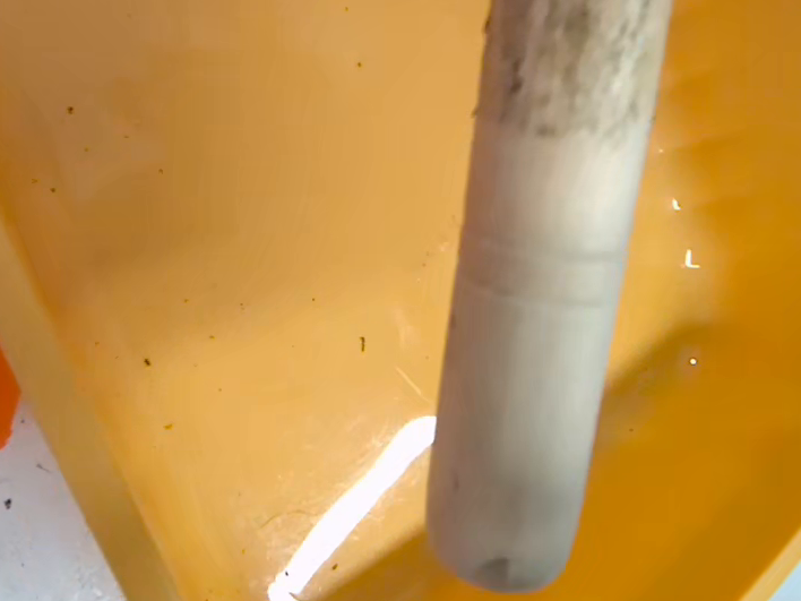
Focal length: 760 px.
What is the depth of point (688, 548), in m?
0.220
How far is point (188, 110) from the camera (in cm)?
20.8
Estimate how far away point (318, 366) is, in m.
0.222
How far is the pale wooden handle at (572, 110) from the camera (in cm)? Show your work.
True size ≈ 2.2 cm
Opposite edges: (478, 97), (652, 121)
Size in the image = √((652 - 478)² + (121 - 97)²) = 176 px
Depth = focal length · true size / size in the image = 760 · 2.2 / 176 = 9.5 cm
